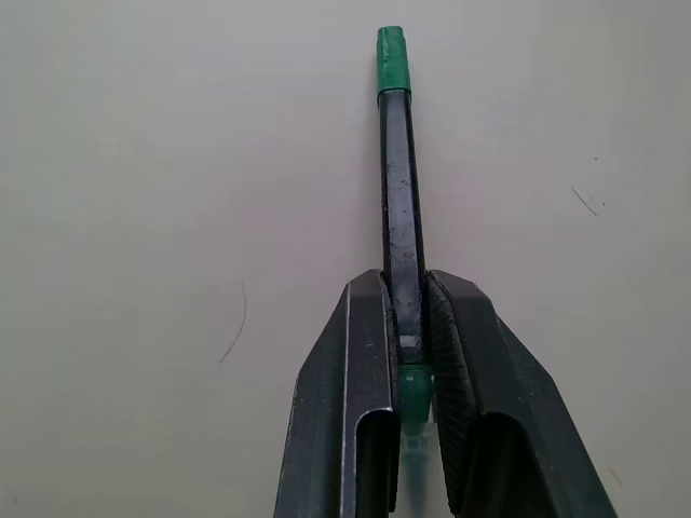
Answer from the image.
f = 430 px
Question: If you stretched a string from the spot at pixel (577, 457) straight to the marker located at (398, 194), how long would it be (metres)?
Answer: approx 0.065 m

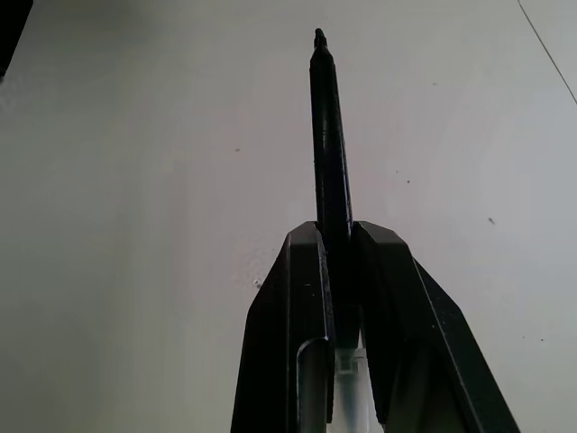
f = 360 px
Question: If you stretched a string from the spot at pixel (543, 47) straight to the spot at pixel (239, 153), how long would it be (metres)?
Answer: approx 0.281 m

